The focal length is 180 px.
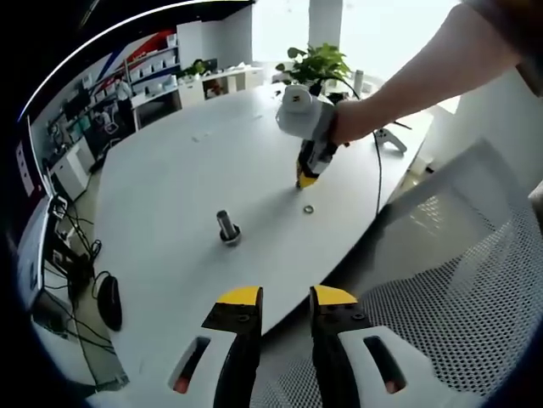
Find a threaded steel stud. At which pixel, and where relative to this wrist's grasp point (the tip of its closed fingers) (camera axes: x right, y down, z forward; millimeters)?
(226, 228), offset (-84, -19, 136)

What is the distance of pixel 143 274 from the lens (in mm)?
237

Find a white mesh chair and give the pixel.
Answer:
[441, 280]

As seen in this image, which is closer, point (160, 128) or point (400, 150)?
point (400, 150)

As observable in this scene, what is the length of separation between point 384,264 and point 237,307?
0.885 ft

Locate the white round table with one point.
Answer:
(170, 187)

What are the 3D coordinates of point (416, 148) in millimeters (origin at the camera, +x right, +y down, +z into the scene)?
(540, -240, 559)

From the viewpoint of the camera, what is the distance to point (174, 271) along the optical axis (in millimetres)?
249

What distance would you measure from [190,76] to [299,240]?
3596 mm

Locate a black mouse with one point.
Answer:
(109,302)

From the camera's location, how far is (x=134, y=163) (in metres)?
0.48

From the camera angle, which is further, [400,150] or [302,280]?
[400,150]

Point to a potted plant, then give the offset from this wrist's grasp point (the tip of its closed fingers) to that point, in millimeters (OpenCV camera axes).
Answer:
[318, 61], offset (181, -801, 567)

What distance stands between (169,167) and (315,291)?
1.718ft

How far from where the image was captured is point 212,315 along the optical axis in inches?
2.85

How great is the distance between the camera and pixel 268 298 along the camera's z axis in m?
0.23

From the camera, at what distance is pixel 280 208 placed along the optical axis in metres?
0.34

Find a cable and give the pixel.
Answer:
[380,172]

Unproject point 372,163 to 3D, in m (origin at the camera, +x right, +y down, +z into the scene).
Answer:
(0.252, -0.123, 0.454)

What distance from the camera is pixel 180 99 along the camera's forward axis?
2.11 metres

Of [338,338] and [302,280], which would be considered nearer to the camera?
[338,338]

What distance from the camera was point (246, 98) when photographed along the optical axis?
898mm

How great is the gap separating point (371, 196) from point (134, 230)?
0.54 meters
